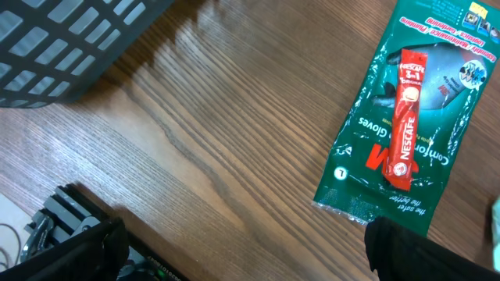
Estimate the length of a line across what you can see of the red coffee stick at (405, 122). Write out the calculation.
Actual span ≈ 15.5 cm
Opposite edges: (396, 187), (417, 52)
Span in the image = √((417 - 396)² + (187 - 52)²) = 137 px
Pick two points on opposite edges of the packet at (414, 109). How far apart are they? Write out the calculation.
Actual span ≈ 12.8 cm
Opposite edges: (360, 88), (465, 130)
Span in the image = √((465 - 360)² + (130 - 88)²) = 113 px
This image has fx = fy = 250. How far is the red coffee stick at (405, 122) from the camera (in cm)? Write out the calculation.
Distance = focal length · actual span / span in the image = 250 · 15.5 / 137 = 28.3 cm
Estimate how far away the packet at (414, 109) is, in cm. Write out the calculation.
Distance = focal length · actual span / span in the image = 250 · 12.8 / 113 = 28.3 cm
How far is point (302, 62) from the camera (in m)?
0.303
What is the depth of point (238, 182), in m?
0.298
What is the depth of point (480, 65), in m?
0.286
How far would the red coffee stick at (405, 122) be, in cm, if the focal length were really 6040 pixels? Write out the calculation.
Distance = focal length · actual span / span in the image = 6040 · 15.5 / 137 = 683.4 cm
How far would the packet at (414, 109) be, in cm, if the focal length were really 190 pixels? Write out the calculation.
Distance = focal length · actual span / span in the image = 190 · 12.8 / 113 = 21.5 cm
